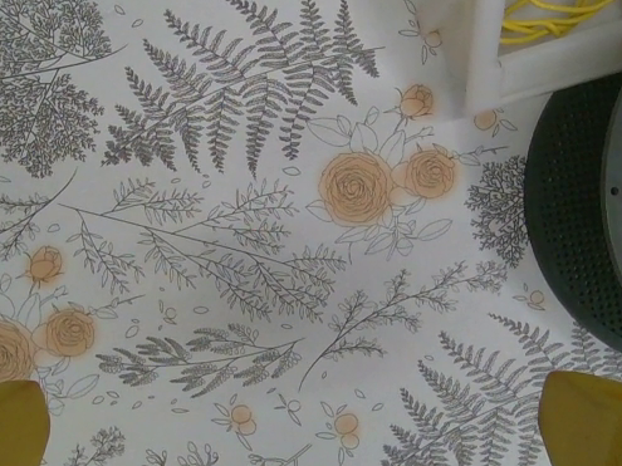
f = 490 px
- Work out how far the table seen at (251,171) is from the camera's viewpoint. Reply in plain English.
- Measured from the camera, the table seen at (251,171) is 26.4 cm away.
- How far off is the white bin seen at (461,14) from the table seen at (251,171)? Reply in plain English.
- Measured point to point, the table seen at (251,171) and the white bin seen at (461,14) are 13.0 cm apart.
- Between pixel (245,240) and pixel (197,160), how far is it? Reply in plain English.
- Measured point to point, pixel (197,160) and pixel (245,240) are 5.1 cm apart.
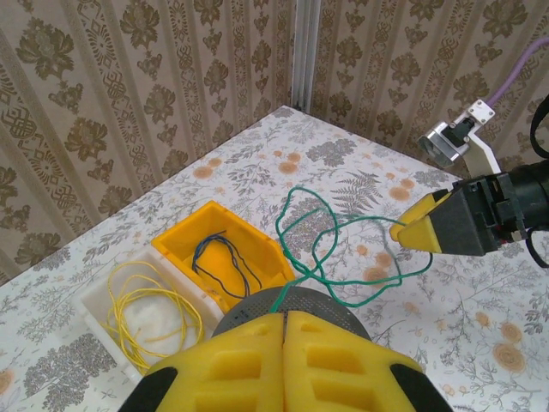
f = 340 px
- Work out how far the orange plastic bin seen at (181,241) is from the camera's viewpoint. Reply in plain English.
- Measured from the camera, the orange plastic bin seen at (181,241) is 51.7 cm away.
- How far off is the orange plastic bin seen at (181,241) from the white tray seen at (90,296)? Reply in plain English.
- Measured point to point, the white tray seen at (90,296) and the orange plastic bin seen at (181,241) are 14.3 cm apart.
- Between pixel (465,37) and pixel (290,364), how far is it? Reply in plain English.
- Measured point to point, pixel (290,364) and pixel (465,37) are 75.2 cm apart.
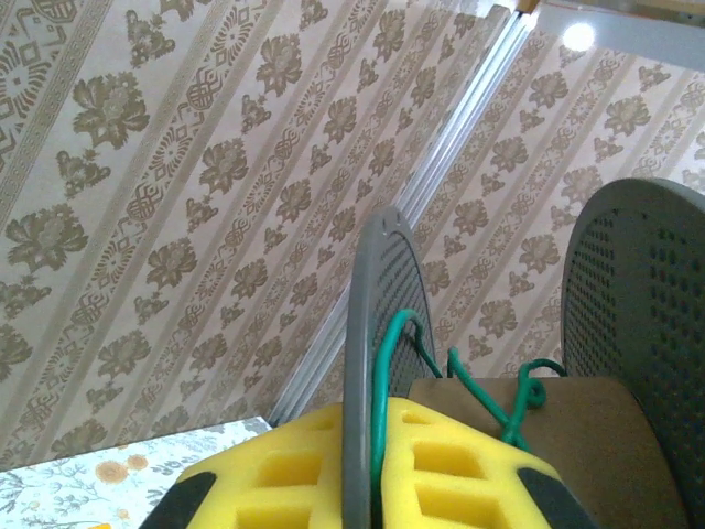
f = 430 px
- Work out how far pixel (30,103) is from the camera's viewpoint. Reply in plain English.
- Measured from the camera, pixel (30,103) is 34.0 cm away.
- How far off is pixel (496,228) from pixel (30,103)? Reply in plain English.
- Measured point to point, pixel (30,103) and pixel (496,228) are 68.8 cm apart.
- Between pixel (571,42) and pixel (313,446), how far is it? Reply in plain English.
- Measured point to point, pixel (313,446) and pixel (571,42) are 91.6 cm apart.
